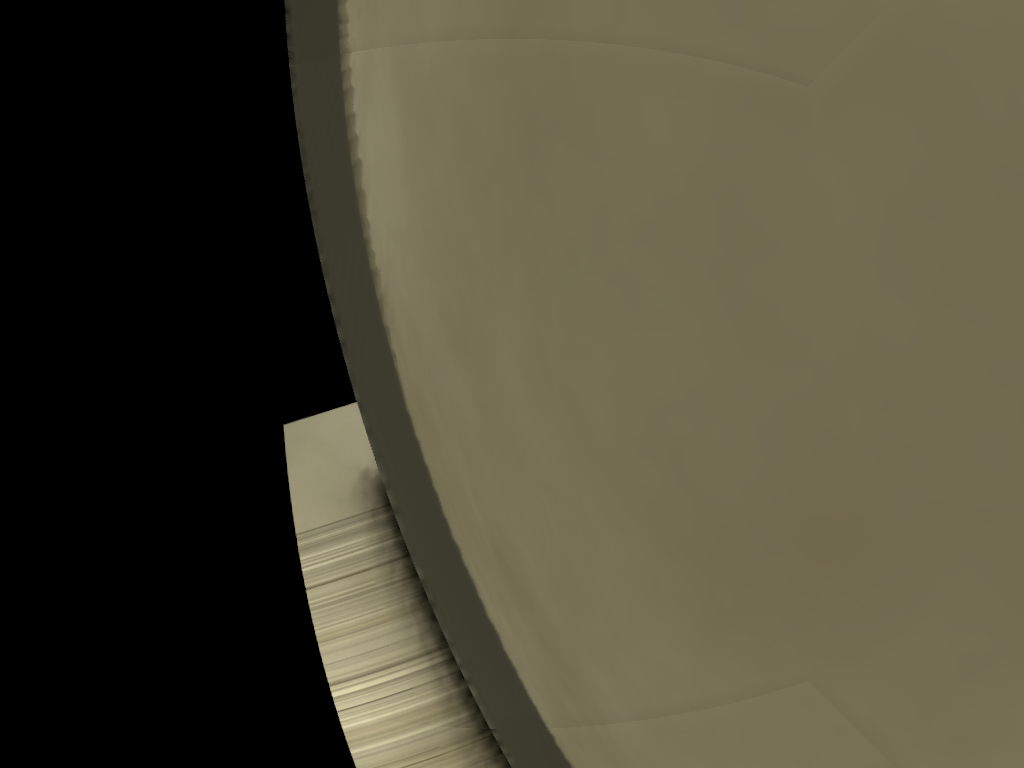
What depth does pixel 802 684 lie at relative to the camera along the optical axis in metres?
0.110

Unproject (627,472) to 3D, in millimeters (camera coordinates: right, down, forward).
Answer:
(53, 40, 193)

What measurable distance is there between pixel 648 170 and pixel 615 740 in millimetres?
466

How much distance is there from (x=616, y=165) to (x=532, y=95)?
65mm

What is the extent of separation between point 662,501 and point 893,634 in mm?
109

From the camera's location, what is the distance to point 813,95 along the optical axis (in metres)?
0.067

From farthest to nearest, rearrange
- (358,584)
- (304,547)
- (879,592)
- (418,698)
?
(304,547), (358,584), (418,698), (879,592)

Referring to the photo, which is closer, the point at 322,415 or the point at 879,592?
the point at 879,592

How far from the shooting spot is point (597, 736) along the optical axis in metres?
0.375

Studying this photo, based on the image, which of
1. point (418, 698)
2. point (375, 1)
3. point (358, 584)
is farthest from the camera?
point (358, 584)

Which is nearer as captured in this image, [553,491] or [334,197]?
[334,197]

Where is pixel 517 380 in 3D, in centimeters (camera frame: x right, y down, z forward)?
(0.4, -0.2, 28.6)

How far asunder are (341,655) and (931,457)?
147.1 cm

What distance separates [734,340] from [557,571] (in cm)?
26.6

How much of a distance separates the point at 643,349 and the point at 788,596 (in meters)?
0.104

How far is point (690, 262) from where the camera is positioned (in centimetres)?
12.4

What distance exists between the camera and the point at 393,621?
1223mm

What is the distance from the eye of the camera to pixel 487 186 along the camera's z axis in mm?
239

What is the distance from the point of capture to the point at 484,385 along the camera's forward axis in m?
0.357

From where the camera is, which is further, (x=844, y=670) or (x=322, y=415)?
(x=322, y=415)

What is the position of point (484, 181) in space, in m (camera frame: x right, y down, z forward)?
(-0.016, -0.120, 0.240)

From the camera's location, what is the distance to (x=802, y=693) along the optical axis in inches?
4.33

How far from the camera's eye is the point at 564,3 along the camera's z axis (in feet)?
0.405
